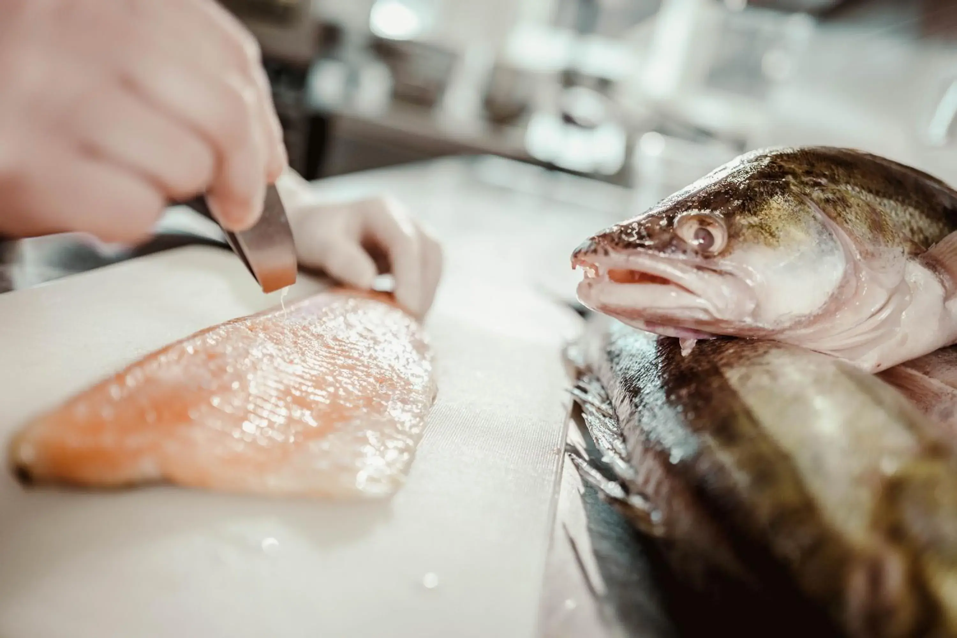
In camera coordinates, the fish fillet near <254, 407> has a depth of 416 mm.
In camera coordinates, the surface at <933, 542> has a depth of 306 mm.
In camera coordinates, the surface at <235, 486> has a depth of 376 mm.
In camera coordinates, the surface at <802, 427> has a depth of 358 mm.
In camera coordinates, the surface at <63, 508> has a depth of 354 mm.
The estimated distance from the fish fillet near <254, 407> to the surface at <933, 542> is 311 mm.
